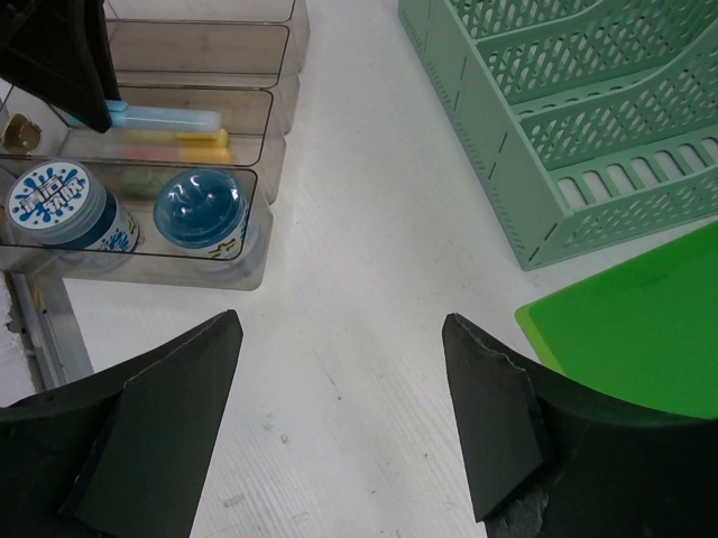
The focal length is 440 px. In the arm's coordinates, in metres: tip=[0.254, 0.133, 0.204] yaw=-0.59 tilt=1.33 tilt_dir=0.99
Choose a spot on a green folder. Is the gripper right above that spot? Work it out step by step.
Green folder: pixel (632, 331)
Spot straight below the gripper: (355, 409)
Error right in the picture ≈ 0.212 m
Error up in the picture ≈ 0.056 m
Picture right, in the arm's axes = (cos(yaw), sin(yaw)) = (cos(-0.59), sin(-0.59)) = (0.831, -0.556)
Picture up, in the arm's axes = (-sin(yaw), cos(yaw)) = (0.556, 0.831)
Move = error right × picture right + error up × picture up = 0.212 × (0.831, -0.556) + 0.056 × (0.556, 0.831) = (0.207, -0.071) m
New position = tip + move = (0.254, 0.133) + (0.207, -0.071) = (0.461, 0.062) m
Length of the move = √(0.207² + (-0.071)²) = 0.219 m
Lined up (within 0.02 m)? 0.219 ≥ 0.02, so no
